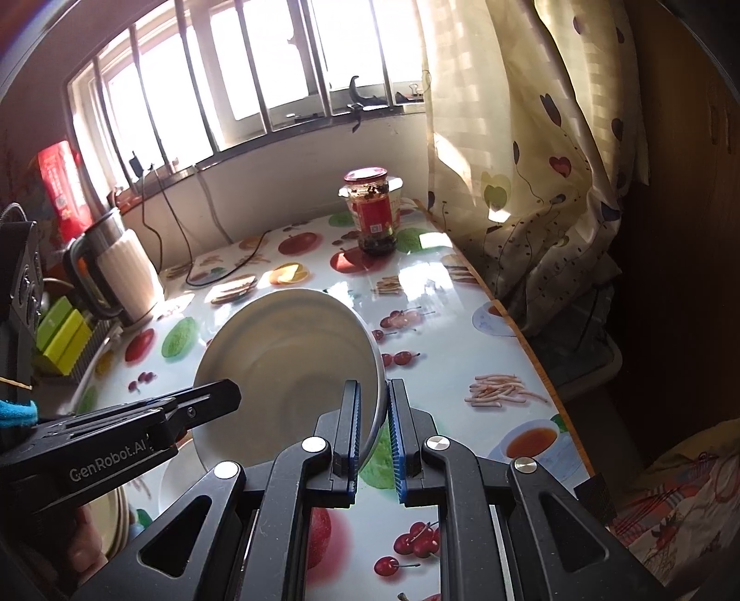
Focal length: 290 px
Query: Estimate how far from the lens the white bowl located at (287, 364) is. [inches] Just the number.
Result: 6.3
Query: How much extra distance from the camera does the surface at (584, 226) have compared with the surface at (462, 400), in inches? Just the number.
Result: 5.5
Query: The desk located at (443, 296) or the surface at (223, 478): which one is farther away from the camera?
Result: desk located at (443, 296)
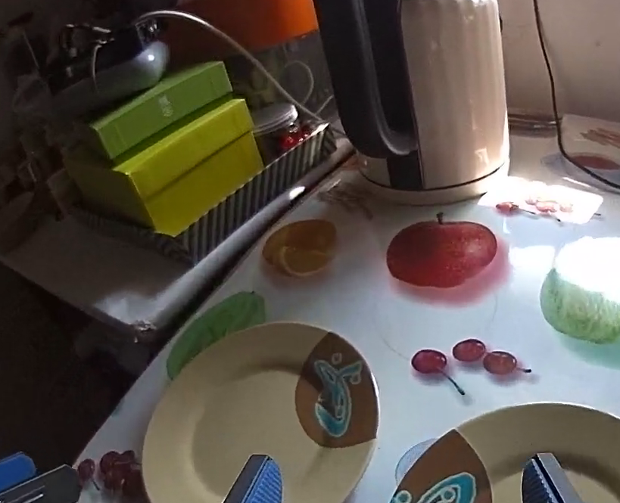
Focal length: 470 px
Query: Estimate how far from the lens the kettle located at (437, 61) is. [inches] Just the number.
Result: 12.6
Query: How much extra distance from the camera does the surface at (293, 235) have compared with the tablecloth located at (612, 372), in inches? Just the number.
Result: 7.7
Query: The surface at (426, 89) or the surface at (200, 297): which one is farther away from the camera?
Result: surface at (200, 297)
